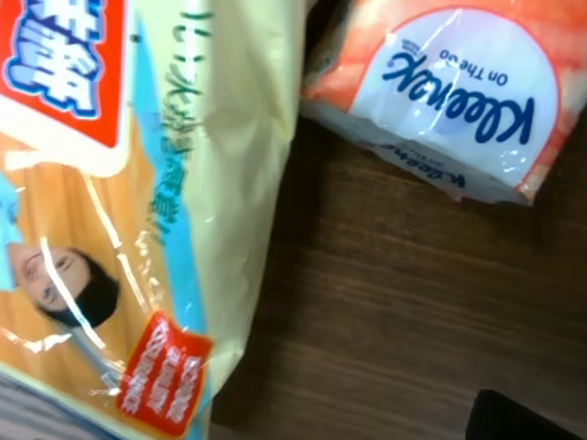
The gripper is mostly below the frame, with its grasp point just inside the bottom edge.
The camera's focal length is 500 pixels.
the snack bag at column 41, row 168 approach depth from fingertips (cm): 3.9
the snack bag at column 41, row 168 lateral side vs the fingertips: left
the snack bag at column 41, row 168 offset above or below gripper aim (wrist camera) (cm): 3.8 up
